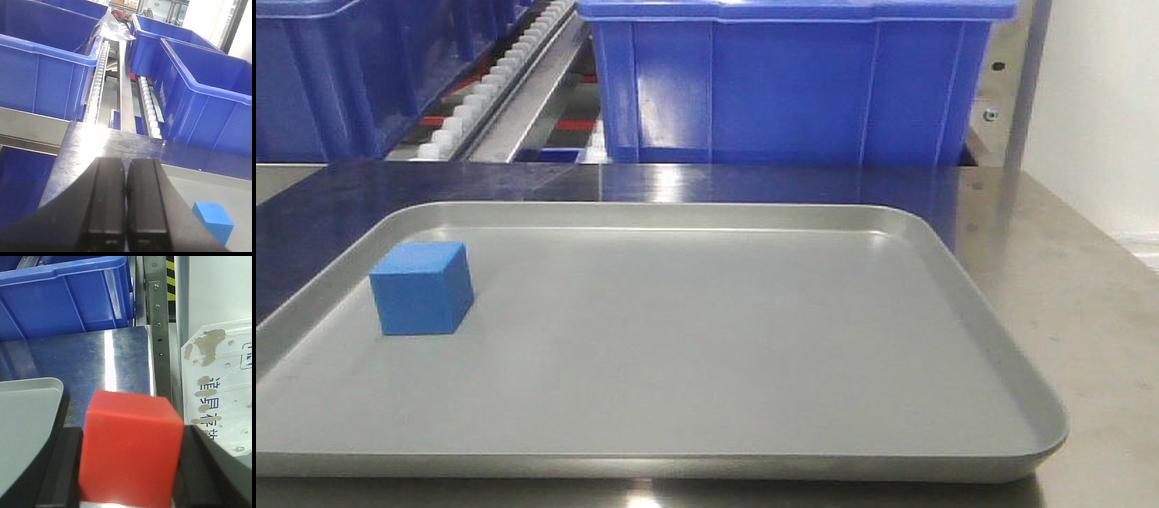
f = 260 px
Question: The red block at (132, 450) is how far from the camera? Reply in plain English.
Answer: Approximately 4 inches.

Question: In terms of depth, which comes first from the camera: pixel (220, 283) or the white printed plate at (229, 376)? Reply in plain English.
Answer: Pixel (220, 283) is closer to the camera.

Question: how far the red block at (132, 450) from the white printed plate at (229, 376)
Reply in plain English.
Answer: I'd say 33 inches.

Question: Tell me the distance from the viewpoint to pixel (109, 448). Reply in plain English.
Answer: The camera is 4 inches from pixel (109, 448).

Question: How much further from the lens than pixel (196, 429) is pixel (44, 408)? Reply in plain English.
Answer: Around 11 inches, I think.

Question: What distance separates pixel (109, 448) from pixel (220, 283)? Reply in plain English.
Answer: My estimate is 28 inches.

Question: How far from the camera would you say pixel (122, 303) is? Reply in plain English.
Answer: Close to 20 inches.

